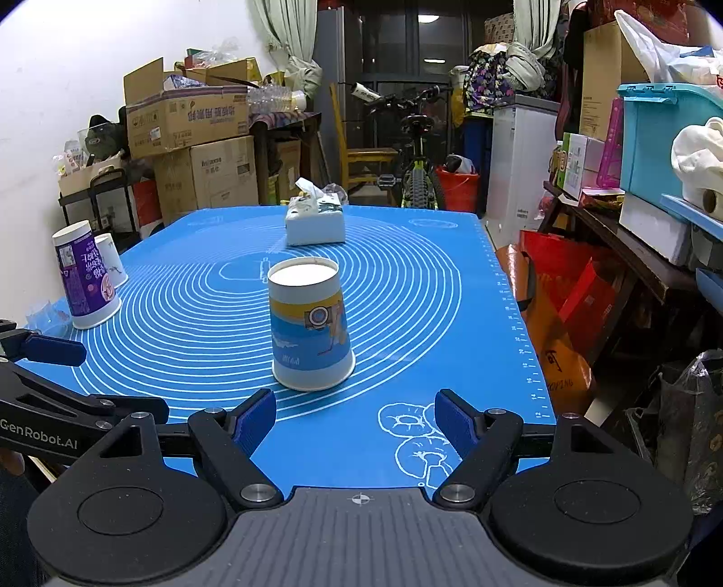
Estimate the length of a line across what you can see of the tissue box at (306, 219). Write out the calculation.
Real span ≈ 8.7 cm
Edges: (285, 221), (343, 217)
Span in pixels = √((343 - 285)² + (221 - 217)²) = 58 px
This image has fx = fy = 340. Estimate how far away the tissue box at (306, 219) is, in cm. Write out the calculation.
Distance from the camera = focal length × real span / span in pixels = 340 × 8.7 / 58 = 51.0 cm
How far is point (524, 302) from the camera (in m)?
0.640
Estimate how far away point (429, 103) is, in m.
1.447
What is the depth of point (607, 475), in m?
0.051
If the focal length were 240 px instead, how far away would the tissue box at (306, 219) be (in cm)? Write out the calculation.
Distance from the camera = focal length × real span / span in pixels = 240 × 8.7 / 58 = 36.0 cm
